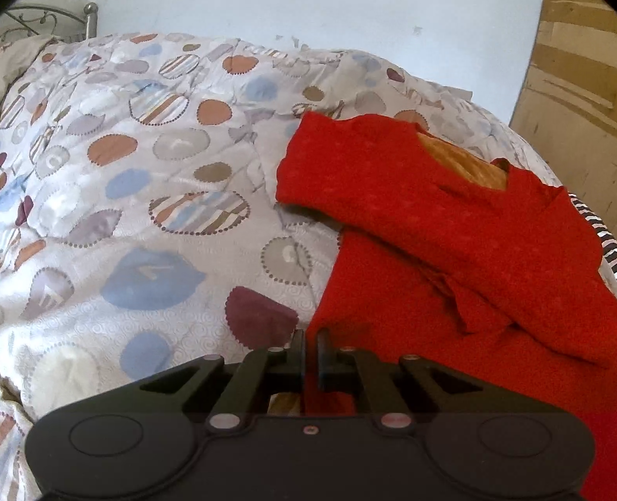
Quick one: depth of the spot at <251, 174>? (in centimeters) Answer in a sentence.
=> The estimated depth of the spot at <251, 174> from the camera is 28.0 cm.
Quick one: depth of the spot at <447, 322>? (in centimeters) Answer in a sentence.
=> The estimated depth of the spot at <447, 322> from the camera is 16.2 cm.
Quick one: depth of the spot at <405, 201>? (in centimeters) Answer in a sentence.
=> The estimated depth of the spot at <405, 201> from the camera is 22.4 cm.
